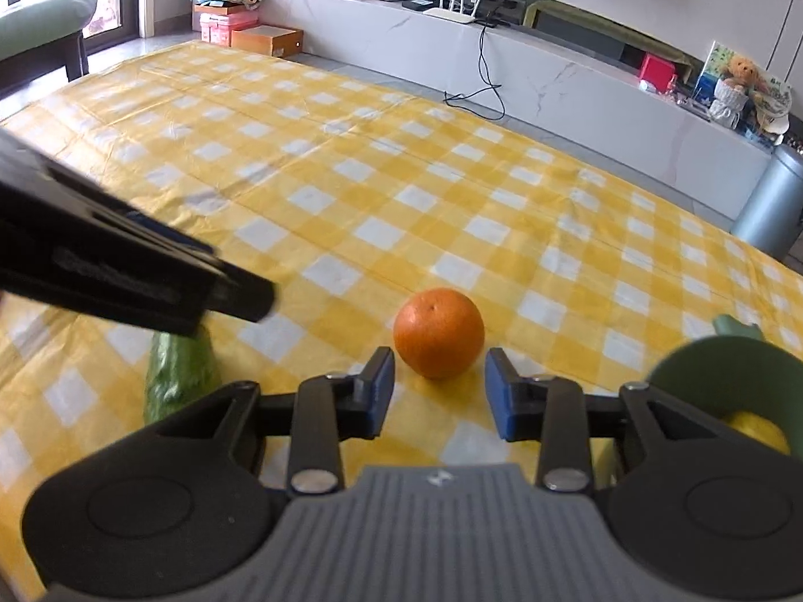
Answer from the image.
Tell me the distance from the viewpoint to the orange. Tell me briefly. The camera is 20.5 centimetres from the orange.
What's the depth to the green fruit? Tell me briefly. Roughly 15.2 centimetres from the viewpoint.
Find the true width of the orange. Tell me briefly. I'd estimate 4.6 centimetres.
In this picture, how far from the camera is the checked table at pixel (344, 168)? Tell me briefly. Its depth is about 36.3 centimetres.
